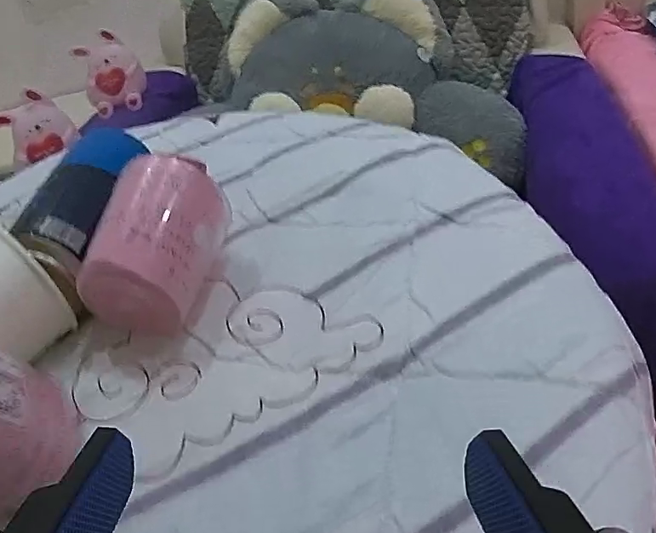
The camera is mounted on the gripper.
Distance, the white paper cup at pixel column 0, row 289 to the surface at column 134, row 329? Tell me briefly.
Best guess: 6.9 centimeters.

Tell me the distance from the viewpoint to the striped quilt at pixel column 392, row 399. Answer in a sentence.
Its depth is about 20.0 centimeters.

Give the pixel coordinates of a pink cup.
column 158, row 245

